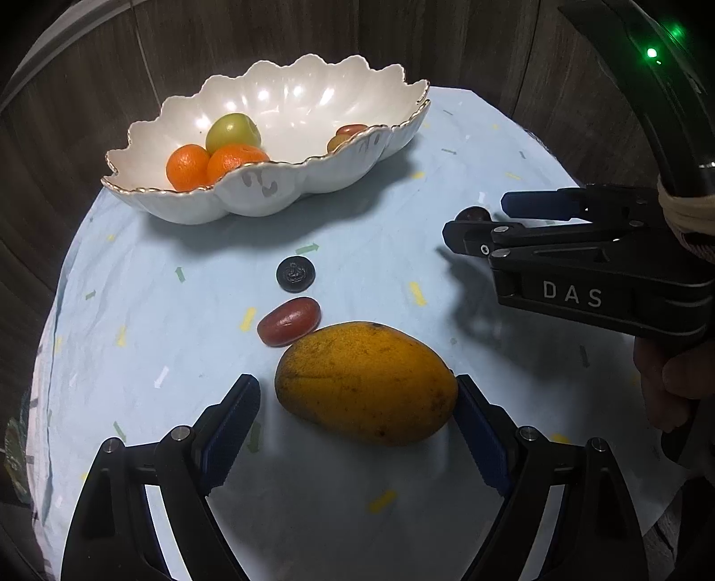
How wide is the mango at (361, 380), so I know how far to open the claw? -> Approximately 46 millimetres.
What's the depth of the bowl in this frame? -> Approximately 251 millimetres.
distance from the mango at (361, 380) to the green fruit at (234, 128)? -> Approximately 203 millimetres.
